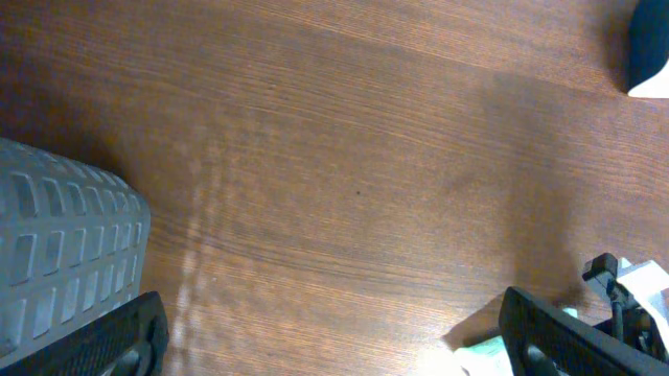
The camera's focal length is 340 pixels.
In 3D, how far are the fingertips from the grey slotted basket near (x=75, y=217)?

21.6 cm

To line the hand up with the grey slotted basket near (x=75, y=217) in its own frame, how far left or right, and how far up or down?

17.3 cm to the left, 4.4 cm down

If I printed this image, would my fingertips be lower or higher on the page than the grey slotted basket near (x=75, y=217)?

lower

